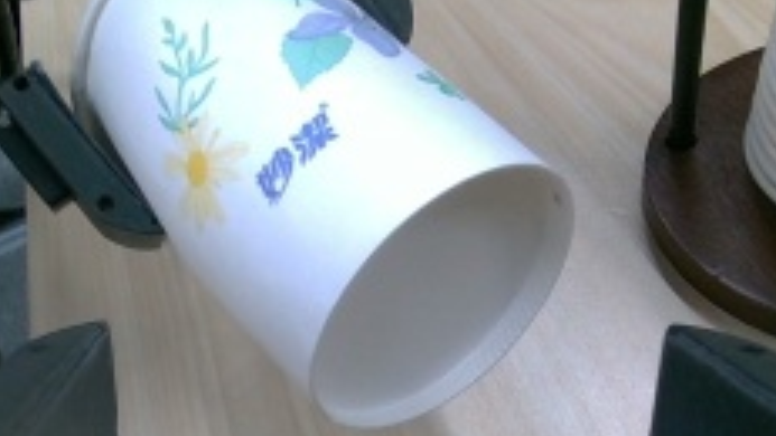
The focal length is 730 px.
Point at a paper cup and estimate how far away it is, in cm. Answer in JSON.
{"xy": [364, 216], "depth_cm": 9.8}
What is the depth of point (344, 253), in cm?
9.9
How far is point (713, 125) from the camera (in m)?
0.208
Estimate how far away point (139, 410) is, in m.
0.223
